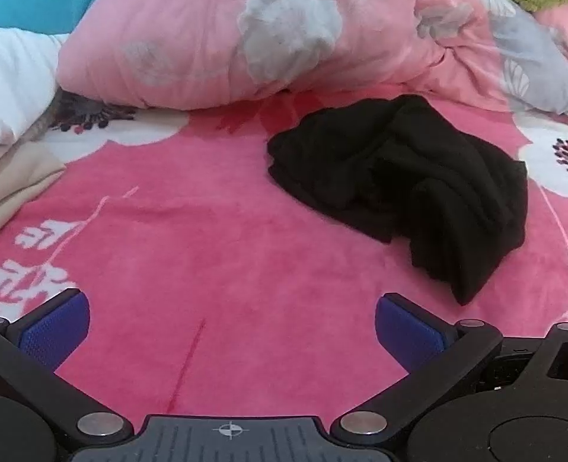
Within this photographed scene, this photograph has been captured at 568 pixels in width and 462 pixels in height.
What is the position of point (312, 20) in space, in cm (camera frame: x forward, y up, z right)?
(36.2, 18.4, 2.9)

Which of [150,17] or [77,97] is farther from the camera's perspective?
[77,97]

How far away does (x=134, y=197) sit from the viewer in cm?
33.0

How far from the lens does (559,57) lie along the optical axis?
438 millimetres

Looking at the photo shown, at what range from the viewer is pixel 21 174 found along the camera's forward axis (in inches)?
12.08

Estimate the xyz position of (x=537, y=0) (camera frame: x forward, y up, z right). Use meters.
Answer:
(0.411, 0.257, 0.308)

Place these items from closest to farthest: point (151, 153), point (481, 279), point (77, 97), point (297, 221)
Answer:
point (481, 279)
point (297, 221)
point (151, 153)
point (77, 97)

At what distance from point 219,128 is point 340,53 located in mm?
140

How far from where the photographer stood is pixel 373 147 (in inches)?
13.50

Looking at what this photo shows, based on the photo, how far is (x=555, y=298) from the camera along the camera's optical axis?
0.970 feet

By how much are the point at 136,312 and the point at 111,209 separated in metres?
0.101

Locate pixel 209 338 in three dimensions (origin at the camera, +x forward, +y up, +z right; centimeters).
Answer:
(24.8, -6.2, -4.1)

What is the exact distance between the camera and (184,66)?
367 millimetres

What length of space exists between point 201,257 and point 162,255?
2.6cm

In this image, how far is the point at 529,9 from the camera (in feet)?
1.398

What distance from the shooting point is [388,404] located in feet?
0.229

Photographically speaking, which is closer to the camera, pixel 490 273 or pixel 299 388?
pixel 299 388

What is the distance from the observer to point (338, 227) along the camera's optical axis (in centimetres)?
33.4

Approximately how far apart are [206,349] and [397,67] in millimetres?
357

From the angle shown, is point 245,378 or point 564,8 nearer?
point 245,378

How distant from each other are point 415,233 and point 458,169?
55mm

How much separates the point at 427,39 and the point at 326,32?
175mm

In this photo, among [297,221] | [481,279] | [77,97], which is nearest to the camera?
[481,279]
